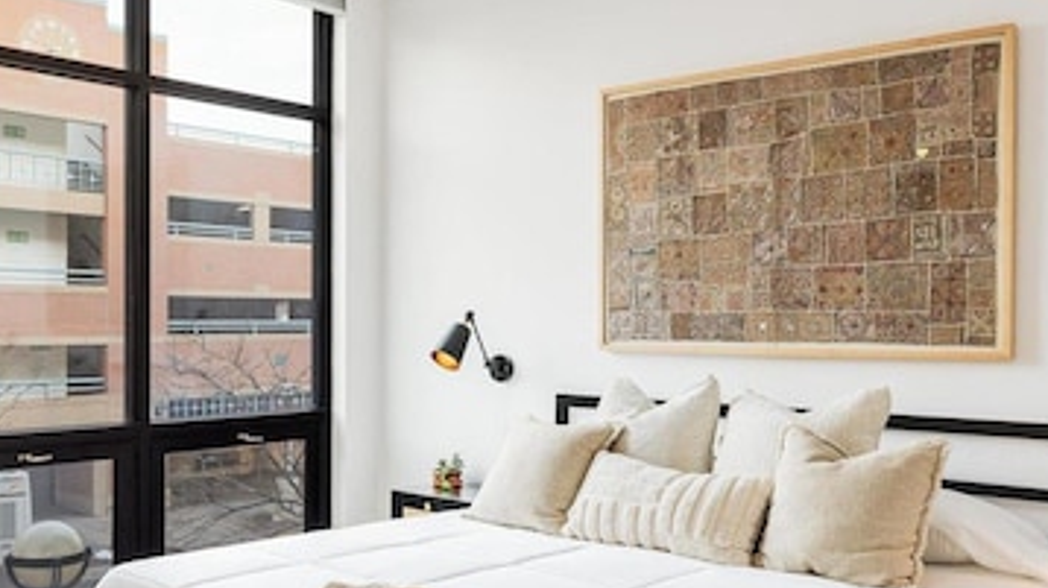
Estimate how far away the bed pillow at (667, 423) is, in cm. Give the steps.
Endpoints: (595, 414), (721, 413)
Actual size ≈ 38.3 cm
Apparent size = √((721 − 595)² + (414 − 413)²) = 126 px
Focal length ≈ 1190 px
Distance from the camera = focal length × actual size ÷ apparent size = 1190 × 38.3 ÷ 126 = 361.7 cm
